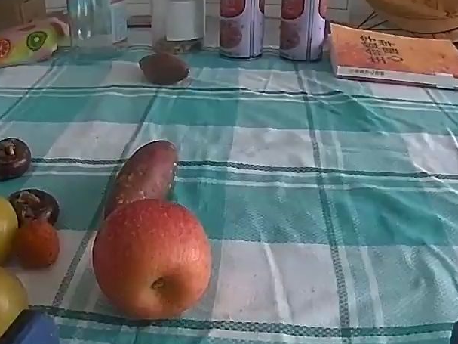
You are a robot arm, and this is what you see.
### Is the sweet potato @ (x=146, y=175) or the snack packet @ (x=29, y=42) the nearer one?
sweet potato

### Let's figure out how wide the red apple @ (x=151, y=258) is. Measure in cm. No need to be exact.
6

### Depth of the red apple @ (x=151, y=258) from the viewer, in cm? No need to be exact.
23

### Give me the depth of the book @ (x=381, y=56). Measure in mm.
606

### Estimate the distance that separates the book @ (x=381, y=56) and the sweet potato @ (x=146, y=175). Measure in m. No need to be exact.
0.41

